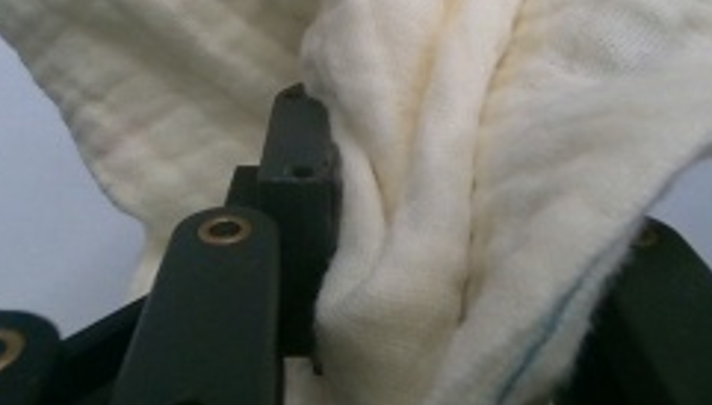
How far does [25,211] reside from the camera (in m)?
0.26

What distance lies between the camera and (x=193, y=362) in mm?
58

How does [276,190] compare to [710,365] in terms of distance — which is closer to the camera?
[710,365]

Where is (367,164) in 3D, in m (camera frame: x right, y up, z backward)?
(0.002, 0.006, -0.091)

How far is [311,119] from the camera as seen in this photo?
0.10m

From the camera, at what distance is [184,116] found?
5.15 inches

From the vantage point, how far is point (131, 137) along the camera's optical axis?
0.13m

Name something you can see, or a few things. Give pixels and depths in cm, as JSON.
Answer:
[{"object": "cloth", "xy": [462, 93], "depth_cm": 8.6}]

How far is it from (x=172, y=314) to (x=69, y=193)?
22.3cm

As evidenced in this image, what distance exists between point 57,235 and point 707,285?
242mm

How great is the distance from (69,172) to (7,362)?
22.6cm

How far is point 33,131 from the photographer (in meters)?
0.27

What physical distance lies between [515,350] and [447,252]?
0.59 inches

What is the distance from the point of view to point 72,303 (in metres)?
0.24

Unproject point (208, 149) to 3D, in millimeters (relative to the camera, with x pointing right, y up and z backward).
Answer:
(-30, 11, -130)

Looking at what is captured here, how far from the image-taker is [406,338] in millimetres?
78

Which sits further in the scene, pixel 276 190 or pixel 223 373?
pixel 276 190
